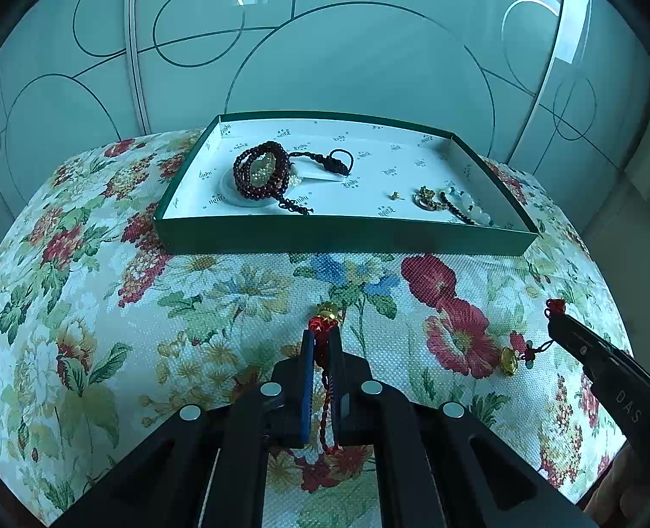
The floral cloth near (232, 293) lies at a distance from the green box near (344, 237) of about 8 cm.
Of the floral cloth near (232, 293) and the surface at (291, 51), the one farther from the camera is the surface at (291, 51).
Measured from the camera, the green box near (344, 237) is 18 cm away.
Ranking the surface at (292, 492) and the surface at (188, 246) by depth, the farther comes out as the surface at (188, 246).
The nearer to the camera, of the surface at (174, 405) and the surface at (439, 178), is the surface at (174, 405).
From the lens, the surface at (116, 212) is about 20 cm away.
